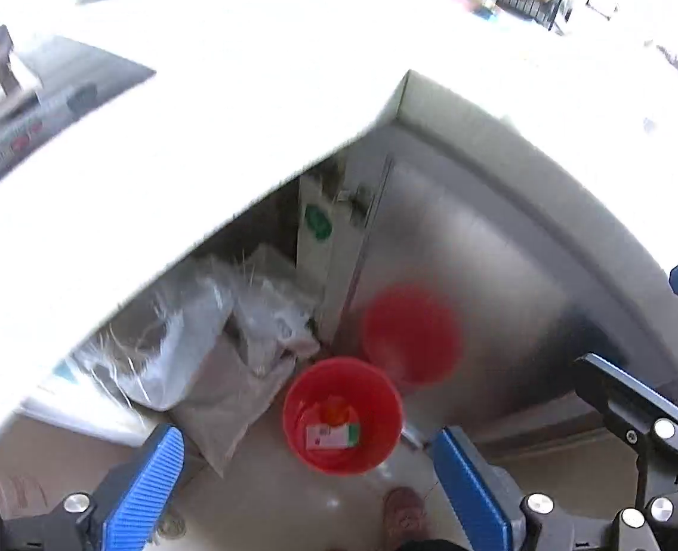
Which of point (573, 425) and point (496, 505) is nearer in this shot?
point (496, 505)

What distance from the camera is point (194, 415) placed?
0.631 metres

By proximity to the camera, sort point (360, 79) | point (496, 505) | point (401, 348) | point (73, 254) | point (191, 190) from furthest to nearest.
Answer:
point (401, 348) → point (360, 79) → point (191, 190) → point (73, 254) → point (496, 505)

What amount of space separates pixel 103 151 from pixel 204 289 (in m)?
0.231

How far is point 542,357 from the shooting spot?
0.323 m

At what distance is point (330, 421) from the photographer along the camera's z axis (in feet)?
2.502

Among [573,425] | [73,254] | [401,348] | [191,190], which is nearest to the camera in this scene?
[73,254]

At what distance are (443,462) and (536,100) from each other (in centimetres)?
25.8

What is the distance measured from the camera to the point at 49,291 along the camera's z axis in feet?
0.373

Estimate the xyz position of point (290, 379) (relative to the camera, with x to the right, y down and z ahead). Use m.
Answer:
(-0.106, 0.232, 0.785)

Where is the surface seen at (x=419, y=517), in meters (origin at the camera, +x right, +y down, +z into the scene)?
(0.196, 0.532, 0.676)

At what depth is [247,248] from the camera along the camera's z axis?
589mm

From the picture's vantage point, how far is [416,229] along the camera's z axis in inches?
13.68

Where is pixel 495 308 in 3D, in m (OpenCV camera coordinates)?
(0.155, 0.028, 0.337)

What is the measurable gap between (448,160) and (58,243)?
0.834 ft

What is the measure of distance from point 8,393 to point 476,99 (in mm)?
316

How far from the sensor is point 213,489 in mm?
690

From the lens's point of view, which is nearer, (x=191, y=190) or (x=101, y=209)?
(x=101, y=209)

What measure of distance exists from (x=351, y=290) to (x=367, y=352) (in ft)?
0.523

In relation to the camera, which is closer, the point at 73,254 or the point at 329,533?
the point at 73,254

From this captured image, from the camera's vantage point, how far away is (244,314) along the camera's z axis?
558 millimetres

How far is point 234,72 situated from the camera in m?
0.187

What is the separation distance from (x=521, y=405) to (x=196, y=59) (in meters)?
0.487
